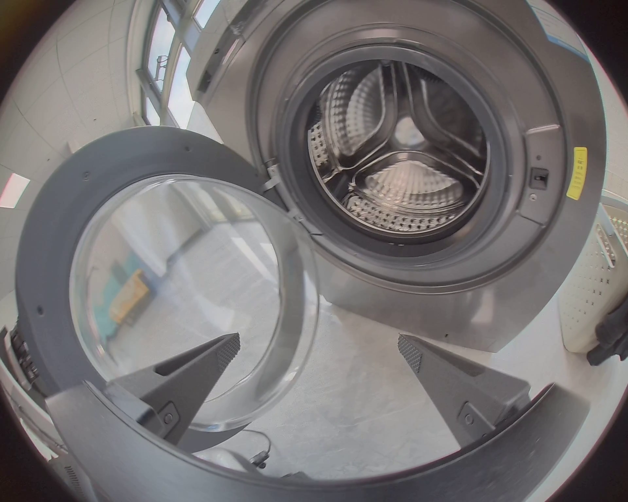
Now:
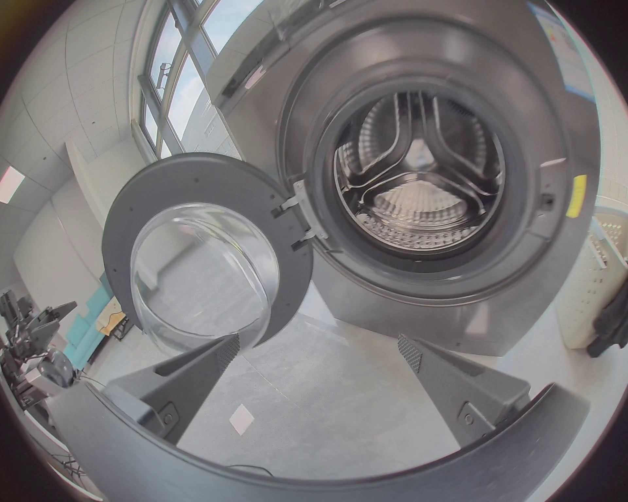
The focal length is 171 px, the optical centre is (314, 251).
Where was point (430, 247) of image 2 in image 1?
[414, 230]
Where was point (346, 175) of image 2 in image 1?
[336, 156]
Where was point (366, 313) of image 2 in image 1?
[353, 297]
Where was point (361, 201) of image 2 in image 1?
[353, 183]
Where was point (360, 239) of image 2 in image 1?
[339, 221]
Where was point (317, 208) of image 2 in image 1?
[291, 191]
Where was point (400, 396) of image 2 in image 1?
[384, 383]
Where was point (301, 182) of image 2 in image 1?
[276, 165]
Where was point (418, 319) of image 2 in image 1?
[403, 305]
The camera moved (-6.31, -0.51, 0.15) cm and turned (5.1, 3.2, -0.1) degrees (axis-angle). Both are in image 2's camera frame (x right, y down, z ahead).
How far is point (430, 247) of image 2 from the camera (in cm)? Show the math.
In image 1: (414, 230)
Lens distortion: too large to triangulate
Depth ≈ 30.3 cm
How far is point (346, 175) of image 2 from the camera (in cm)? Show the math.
In image 1: (336, 156)
Lens distortion: too large to triangulate
Depth ≈ 54.3 cm
